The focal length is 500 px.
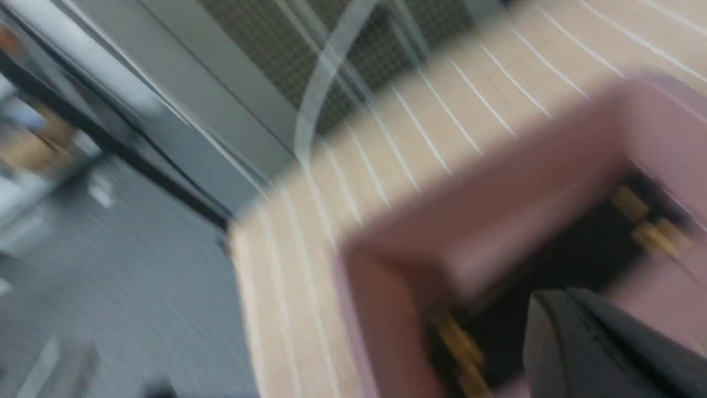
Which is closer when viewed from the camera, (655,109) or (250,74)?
(655,109)

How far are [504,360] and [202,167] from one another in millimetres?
2189

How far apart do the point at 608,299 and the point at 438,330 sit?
143 mm

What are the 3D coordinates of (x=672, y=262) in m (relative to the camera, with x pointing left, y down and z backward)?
(-0.236, 0.042, -0.385)

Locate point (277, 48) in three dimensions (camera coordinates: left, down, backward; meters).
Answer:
(0.138, -0.253, -0.799)

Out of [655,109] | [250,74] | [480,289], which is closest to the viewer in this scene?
[655,109]

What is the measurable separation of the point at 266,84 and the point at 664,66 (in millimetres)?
565

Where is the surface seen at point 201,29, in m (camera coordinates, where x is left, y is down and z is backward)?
(0.239, -0.263, -0.741)

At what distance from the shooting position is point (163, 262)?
2.146 meters

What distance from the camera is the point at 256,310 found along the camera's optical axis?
61.9 cm

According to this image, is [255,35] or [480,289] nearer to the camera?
[480,289]

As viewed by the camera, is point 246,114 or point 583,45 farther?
point 246,114

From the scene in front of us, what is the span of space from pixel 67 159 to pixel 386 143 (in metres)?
2.672

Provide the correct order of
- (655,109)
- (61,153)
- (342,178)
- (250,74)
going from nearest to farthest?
1. (655,109)
2. (342,178)
3. (250,74)
4. (61,153)

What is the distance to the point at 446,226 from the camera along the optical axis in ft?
1.524

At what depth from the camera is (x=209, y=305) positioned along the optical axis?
1.833m

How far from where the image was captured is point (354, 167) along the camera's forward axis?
66.3 cm

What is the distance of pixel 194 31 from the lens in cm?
73.8

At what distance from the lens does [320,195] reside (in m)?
0.670

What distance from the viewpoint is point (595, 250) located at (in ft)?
1.377

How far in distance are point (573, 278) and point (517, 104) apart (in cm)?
22.6

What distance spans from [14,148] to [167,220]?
1.009 m

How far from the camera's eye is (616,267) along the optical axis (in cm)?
40.3
